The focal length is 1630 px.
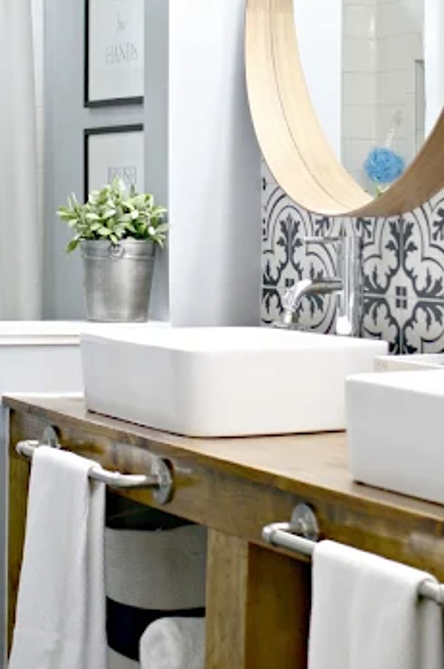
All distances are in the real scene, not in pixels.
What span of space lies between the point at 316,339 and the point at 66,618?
68cm

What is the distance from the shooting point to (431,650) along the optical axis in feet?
6.45

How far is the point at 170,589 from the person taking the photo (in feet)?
9.70

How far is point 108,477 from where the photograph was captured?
9.04 ft

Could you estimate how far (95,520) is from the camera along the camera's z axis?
9.31ft

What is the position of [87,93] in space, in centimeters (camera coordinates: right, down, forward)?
(-37, -66, 445)

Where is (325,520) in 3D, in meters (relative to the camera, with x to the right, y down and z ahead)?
(0.14, 0.25, 2.23)

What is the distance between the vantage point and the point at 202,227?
3473mm

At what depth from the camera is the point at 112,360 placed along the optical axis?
116 inches

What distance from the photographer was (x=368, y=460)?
2209 mm

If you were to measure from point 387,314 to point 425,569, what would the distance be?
1.07m

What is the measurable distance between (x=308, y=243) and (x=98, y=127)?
1.26 m

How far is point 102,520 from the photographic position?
2.84 m

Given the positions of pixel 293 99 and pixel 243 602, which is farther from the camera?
pixel 293 99

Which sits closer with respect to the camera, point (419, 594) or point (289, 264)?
point (419, 594)

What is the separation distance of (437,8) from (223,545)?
1019 mm

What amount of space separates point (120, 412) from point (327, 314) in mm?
553

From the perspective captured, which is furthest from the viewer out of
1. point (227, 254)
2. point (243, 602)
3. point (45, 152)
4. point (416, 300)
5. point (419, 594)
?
point (45, 152)

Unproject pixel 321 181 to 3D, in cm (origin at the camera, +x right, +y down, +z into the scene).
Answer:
(19, -30, 319)

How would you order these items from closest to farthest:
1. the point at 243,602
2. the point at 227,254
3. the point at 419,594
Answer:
the point at 419,594, the point at 243,602, the point at 227,254

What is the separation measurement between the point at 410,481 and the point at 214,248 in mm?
1434

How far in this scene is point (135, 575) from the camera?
116 inches
